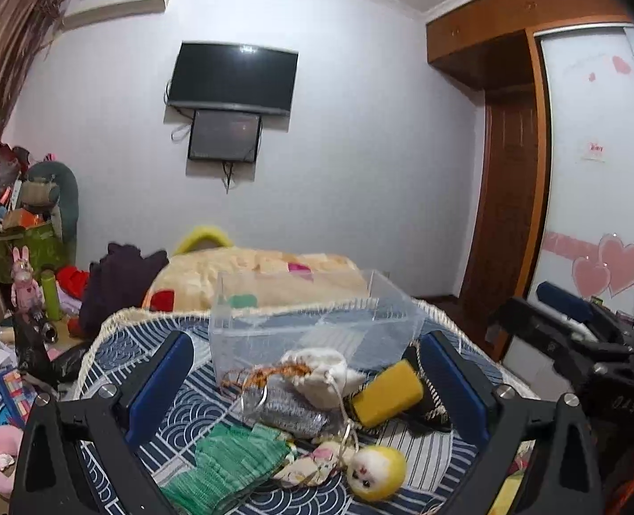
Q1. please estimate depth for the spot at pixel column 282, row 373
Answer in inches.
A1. 8.9 inches

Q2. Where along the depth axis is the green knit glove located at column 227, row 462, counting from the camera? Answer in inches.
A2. 5.9 inches

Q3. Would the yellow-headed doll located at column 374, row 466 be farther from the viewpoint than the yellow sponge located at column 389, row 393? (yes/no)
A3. no

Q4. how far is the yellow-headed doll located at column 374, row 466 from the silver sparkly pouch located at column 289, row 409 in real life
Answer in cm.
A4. 9.0 centimetres

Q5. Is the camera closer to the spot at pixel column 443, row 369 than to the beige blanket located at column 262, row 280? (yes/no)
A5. yes

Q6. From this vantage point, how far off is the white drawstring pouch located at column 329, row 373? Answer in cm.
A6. 21.0 centimetres

